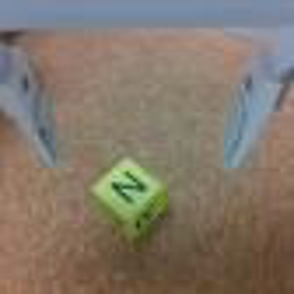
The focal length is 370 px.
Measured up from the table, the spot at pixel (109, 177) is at 3.5 centimeters.
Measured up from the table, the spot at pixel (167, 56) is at 0.0 centimeters.
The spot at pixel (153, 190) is 3.5 centimeters above the table.
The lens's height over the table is 24.8 centimeters.
